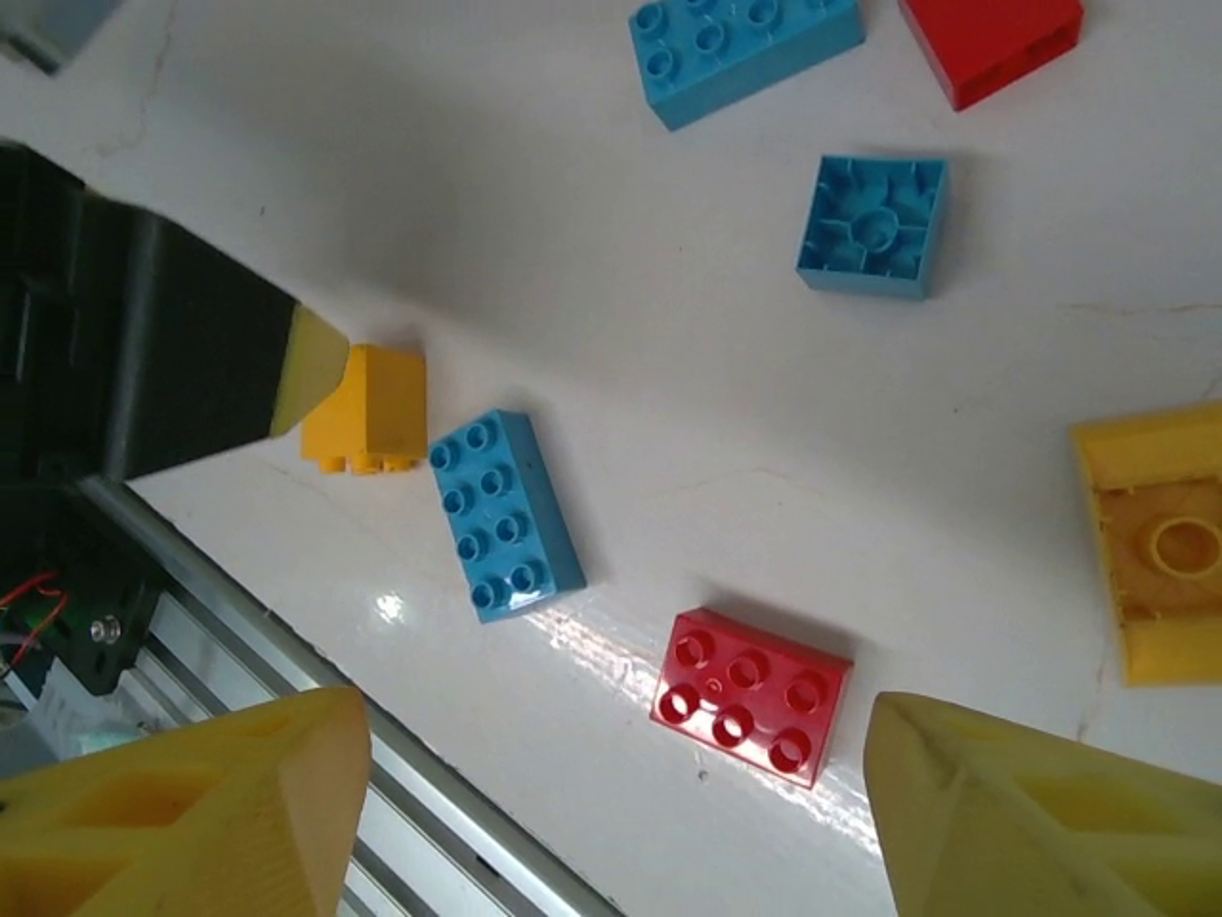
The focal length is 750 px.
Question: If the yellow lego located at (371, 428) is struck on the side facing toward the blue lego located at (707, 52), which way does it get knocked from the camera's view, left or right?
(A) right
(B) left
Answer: B

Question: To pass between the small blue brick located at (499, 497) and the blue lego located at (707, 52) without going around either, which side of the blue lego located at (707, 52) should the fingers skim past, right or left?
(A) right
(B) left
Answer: B

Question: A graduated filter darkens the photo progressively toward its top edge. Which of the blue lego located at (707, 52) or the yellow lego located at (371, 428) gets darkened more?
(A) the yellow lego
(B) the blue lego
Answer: B

